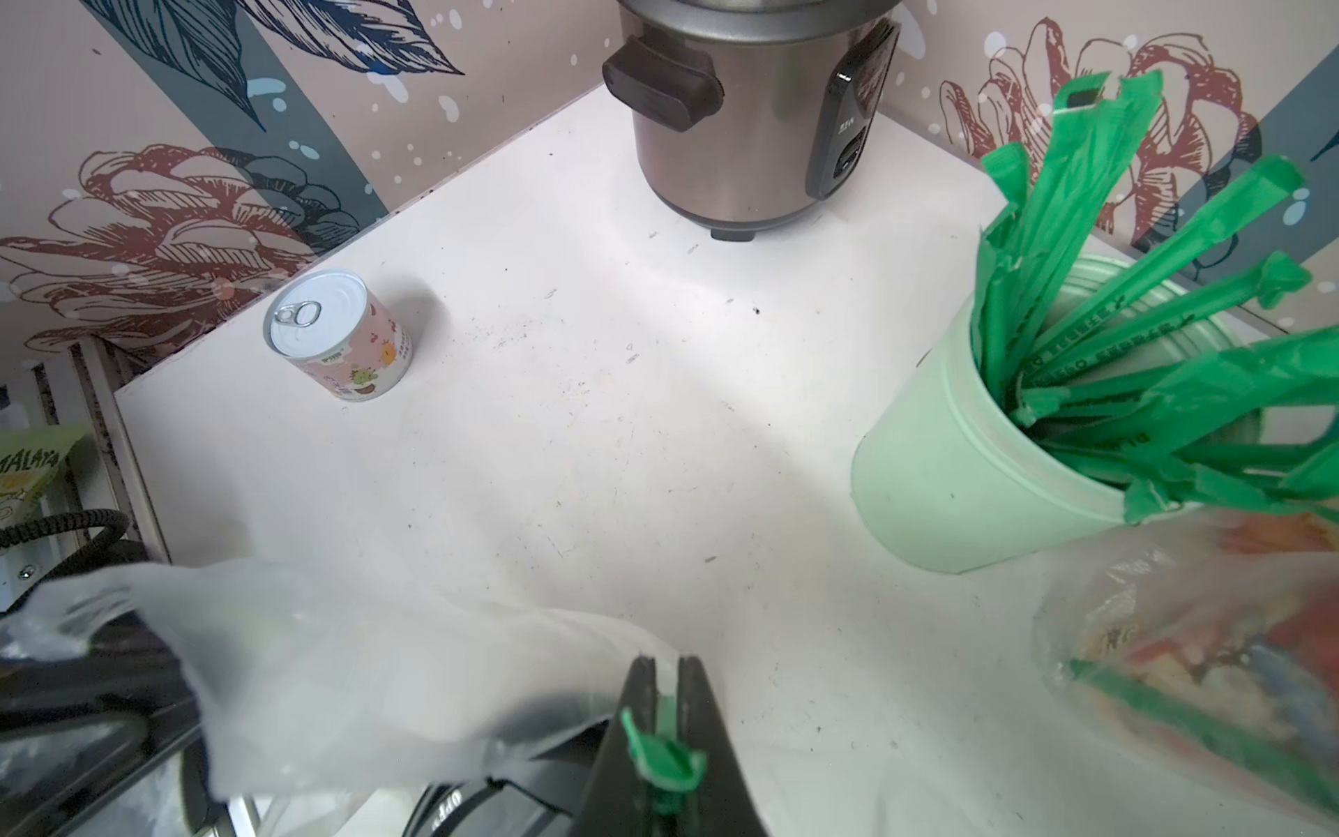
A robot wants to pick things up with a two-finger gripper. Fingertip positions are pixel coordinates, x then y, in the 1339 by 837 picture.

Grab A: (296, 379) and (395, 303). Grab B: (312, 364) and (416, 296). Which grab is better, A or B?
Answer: A

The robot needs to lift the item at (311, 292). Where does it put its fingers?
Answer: [[296, 381], [390, 296]]

